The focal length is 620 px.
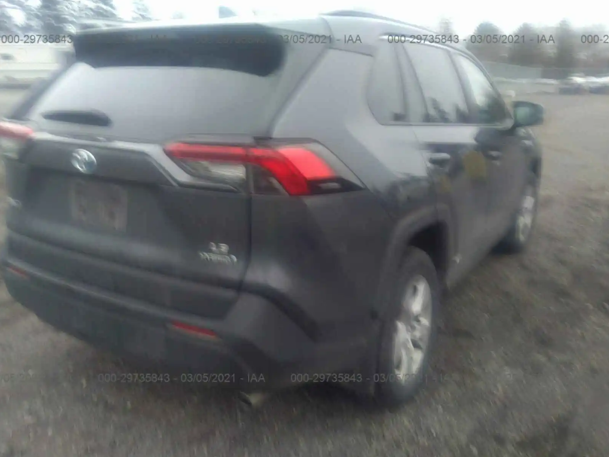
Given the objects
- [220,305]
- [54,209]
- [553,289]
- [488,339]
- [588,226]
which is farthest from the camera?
[588,226]

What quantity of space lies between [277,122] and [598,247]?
477 centimetres

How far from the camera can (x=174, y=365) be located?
8.03 ft

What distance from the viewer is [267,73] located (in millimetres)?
2429

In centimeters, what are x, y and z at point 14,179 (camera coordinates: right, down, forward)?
(-137, -23, 288)

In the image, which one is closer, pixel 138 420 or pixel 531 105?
pixel 138 420

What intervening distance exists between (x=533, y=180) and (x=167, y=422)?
401 cm

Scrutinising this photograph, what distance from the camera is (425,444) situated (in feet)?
9.34

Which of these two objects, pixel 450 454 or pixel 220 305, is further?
pixel 450 454

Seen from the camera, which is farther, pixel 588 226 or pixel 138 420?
pixel 588 226

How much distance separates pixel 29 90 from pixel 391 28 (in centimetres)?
188

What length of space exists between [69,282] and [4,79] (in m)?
9.66

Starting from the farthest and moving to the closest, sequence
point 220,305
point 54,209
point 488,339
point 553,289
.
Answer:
point 553,289 > point 488,339 > point 54,209 > point 220,305

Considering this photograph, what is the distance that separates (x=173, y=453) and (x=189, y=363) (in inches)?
22.7

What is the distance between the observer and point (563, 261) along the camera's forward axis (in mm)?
5538

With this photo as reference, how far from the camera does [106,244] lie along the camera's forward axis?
252 cm

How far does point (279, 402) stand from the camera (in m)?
3.12

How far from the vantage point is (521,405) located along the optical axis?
3187 millimetres

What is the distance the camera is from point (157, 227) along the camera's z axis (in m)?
2.38

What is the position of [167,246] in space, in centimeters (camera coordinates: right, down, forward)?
(-53, 7, 237)

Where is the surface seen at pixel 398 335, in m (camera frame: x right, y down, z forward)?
(0.44, 0.50, 2.92)

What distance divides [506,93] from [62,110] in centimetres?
2197

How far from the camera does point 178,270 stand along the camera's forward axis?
7.68ft
